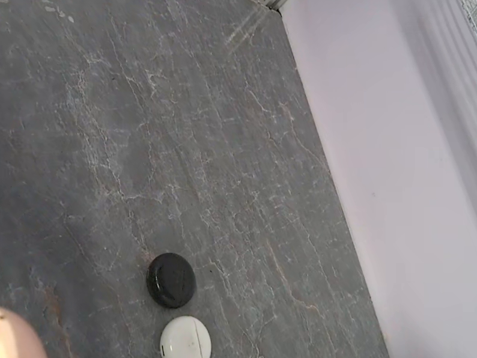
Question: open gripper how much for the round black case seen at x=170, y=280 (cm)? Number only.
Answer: 5.0

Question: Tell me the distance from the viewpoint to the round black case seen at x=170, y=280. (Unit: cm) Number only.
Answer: 38.2

